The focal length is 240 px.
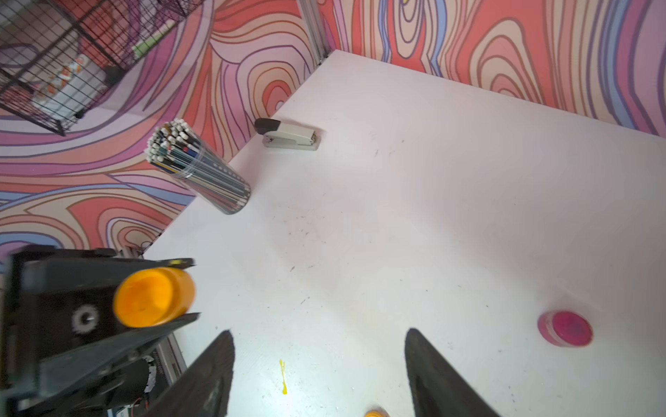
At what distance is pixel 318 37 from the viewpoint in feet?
2.145

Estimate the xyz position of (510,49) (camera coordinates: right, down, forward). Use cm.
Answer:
(29.2, -24.4, 40.4)

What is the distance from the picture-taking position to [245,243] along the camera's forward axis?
46.3 cm

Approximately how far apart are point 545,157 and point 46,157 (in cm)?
84.7

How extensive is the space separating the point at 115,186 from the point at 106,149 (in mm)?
79

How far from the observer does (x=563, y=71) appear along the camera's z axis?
1.249ft

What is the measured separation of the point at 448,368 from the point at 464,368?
285mm

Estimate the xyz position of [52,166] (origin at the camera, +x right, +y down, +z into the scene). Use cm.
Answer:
(-52.9, -7.4, 41.4)

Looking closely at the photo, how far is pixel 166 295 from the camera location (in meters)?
0.133

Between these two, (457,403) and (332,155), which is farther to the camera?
(332,155)

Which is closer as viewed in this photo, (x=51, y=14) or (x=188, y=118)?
(x=51, y=14)

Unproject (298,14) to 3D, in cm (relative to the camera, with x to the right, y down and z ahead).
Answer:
(-9.2, -46.6, 60.2)

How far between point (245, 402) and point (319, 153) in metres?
0.423

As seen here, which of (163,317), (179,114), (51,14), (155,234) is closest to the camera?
(163,317)

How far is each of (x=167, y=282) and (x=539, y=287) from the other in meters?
0.397

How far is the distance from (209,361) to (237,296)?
0.383 metres

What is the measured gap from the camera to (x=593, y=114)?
39.1 cm

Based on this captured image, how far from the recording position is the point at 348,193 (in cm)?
44.4

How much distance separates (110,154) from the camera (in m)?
0.466

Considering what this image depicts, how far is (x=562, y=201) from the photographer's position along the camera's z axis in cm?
34.2

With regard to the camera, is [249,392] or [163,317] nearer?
[163,317]

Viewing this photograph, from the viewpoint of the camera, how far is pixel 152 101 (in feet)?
1.561

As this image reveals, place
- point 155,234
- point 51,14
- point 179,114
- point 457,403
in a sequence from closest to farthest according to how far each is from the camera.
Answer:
point 457,403 < point 51,14 < point 179,114 < point 155,234
